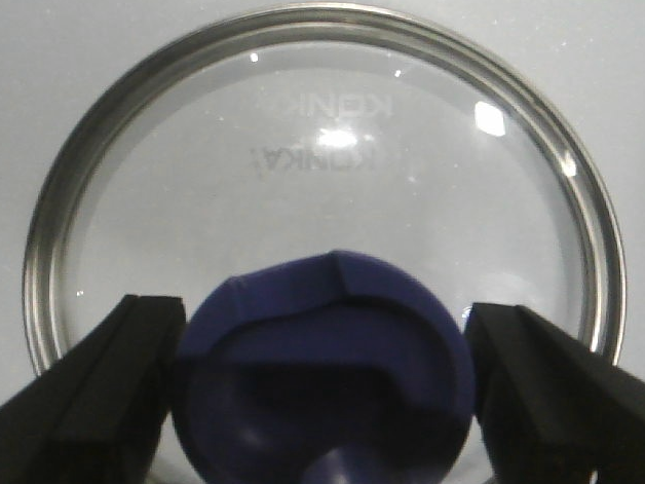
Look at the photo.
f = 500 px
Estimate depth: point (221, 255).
about 6.3in
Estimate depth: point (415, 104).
about 5.9in
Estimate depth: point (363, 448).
about 4.2in
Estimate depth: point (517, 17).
about 5.7in
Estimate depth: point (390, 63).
about 5.8in
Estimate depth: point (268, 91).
about 5.9in
